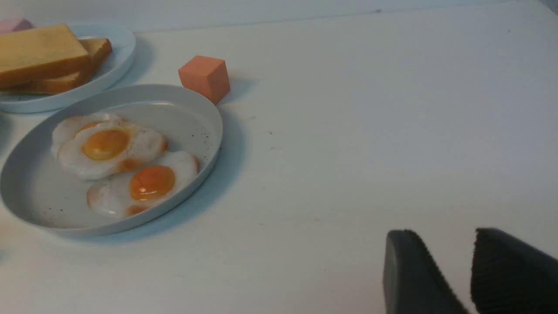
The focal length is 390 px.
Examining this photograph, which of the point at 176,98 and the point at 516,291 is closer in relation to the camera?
the point at 516,291

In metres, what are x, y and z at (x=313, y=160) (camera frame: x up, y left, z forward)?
(0.003, -0.023, 0.340)

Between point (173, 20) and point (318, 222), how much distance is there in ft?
1.298

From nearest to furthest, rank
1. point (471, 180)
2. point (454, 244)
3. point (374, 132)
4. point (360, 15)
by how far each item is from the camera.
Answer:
point (454, 244) < point (471, 180) < point (374, 132) < point (360, 15)

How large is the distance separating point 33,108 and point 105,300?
0.880ft

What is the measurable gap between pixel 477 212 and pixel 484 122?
10.9 centimetres

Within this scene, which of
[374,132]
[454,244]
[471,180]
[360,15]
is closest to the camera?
[454,244]

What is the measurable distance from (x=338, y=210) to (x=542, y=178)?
0.160 metres

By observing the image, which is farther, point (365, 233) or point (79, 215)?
point (79, 215)

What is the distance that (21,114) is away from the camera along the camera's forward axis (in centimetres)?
43.1

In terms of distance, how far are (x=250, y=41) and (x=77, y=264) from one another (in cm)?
34.1

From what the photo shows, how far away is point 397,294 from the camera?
3.37 inches

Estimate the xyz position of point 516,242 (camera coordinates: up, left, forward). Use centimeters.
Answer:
(-1.9, -5.7, 9.8)

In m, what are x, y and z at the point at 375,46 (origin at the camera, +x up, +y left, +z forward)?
(0.142, -0.106, 0.476)

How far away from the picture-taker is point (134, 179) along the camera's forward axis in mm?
323

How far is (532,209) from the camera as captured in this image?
0.933ft

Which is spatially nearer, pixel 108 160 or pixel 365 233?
pixel 365 233

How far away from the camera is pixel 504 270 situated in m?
0.093

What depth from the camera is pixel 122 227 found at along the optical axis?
287 mm

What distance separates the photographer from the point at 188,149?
359 mm

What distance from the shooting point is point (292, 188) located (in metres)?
0.319

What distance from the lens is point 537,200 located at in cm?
29.0

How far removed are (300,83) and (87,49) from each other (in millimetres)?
269
